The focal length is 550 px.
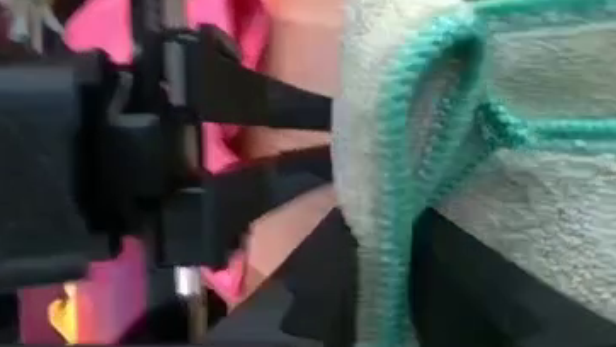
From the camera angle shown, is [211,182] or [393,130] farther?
[211,182]

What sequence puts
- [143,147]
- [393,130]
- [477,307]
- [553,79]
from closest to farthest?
[477,307] → [393,130] → [553,79] → [143,147]

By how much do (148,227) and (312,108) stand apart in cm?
7.7

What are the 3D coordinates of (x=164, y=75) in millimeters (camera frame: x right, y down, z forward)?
(-44, -30, 170)

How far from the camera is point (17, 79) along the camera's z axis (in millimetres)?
108

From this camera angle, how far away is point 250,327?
6.2cm

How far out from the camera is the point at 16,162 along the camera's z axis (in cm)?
10.9

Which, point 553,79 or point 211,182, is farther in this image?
point 211,182

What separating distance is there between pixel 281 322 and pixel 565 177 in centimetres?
7.7

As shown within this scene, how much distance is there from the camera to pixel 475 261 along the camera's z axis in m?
0.079

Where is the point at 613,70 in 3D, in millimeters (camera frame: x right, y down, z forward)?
(62, -21, 107)

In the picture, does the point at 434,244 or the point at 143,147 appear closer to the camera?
the point at 434,244

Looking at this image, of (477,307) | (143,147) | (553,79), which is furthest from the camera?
(143,147)

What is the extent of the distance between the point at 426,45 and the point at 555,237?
0.052 meters

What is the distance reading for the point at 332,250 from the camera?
84mm

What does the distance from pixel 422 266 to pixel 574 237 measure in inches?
1.71

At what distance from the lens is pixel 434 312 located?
8.4cm

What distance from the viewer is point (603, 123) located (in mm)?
111

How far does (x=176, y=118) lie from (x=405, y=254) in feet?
0.316

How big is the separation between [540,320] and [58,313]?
1.680 ft

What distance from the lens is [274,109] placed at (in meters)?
0.203

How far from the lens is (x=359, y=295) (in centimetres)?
9.5

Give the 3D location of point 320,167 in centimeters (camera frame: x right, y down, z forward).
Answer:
(0.5, -0.2, 19.9)
